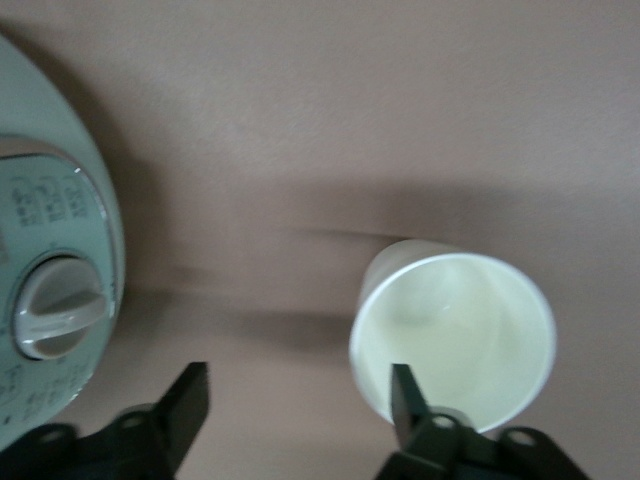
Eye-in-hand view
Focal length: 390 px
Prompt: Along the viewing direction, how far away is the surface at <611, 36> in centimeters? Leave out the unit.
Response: 19.9

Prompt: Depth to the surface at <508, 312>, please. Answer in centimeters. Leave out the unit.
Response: 17.2

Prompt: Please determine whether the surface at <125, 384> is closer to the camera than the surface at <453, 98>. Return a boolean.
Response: False

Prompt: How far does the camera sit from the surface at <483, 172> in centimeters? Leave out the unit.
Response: 21.6

